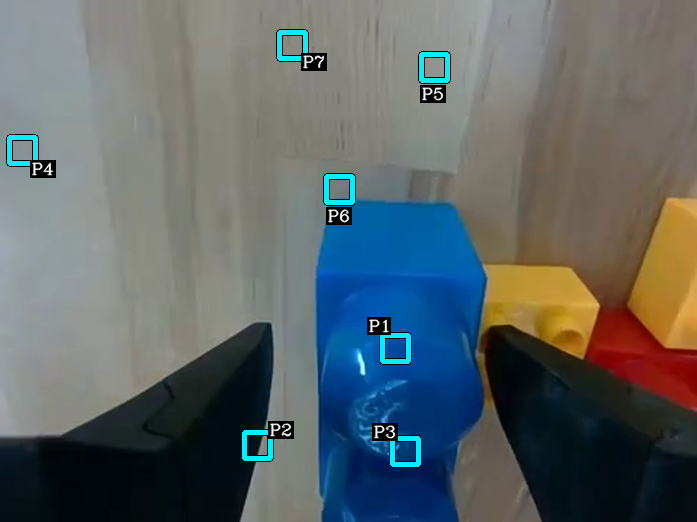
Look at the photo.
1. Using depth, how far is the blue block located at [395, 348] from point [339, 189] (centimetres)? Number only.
6
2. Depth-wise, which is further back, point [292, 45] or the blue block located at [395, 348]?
point [292, 45]
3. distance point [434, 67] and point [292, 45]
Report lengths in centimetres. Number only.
3
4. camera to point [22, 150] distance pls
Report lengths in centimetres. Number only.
12
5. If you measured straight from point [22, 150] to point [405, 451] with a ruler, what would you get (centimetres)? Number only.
12
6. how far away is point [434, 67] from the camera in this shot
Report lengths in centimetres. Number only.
11
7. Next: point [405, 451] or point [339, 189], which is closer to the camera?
point [405, 451]
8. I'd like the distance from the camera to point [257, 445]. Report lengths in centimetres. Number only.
9
